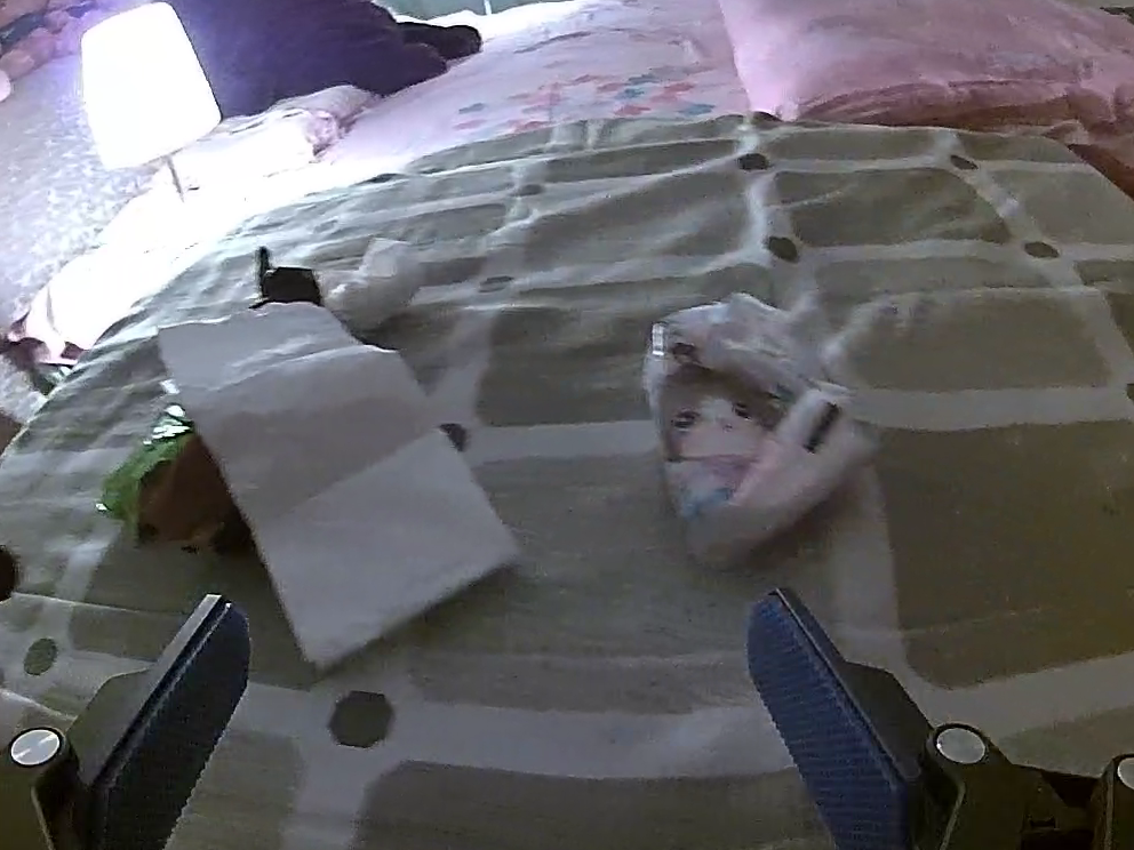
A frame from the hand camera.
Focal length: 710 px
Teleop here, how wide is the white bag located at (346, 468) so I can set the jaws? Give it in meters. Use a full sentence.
The breadth of the white bag located at (346, 468) is about 0.061 meters.
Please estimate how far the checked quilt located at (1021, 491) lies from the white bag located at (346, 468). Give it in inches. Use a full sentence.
A straight line from the checked quilt located at (1021, 491) to the white bag located at (346, 468) would be 7.5 inches long.
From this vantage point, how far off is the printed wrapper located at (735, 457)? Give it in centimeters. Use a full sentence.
The printed wrapper located at (735, 457) appears at a camera distance of 16.5 centimeters.
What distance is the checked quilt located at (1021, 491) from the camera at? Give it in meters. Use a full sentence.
Looking through the camera, the checked quilt located at (1021, 491) is about 0.157 meters away.
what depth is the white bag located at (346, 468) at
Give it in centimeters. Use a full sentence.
The z-distance from the camera to the white bag located at (346, 468) is 18.8 centimeters.
